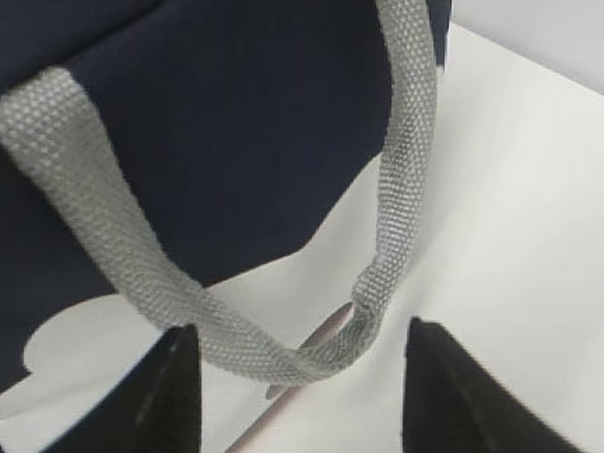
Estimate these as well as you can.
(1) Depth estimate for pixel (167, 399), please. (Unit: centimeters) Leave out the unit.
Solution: 9.3
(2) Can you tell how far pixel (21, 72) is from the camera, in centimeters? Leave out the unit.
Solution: 10.9
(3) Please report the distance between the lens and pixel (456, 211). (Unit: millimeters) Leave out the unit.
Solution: 369
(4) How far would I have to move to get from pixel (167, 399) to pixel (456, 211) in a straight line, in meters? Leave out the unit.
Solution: 0.295
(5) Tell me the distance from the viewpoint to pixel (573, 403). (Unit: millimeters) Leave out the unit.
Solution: 308
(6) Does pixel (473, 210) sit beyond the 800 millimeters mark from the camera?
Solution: No.
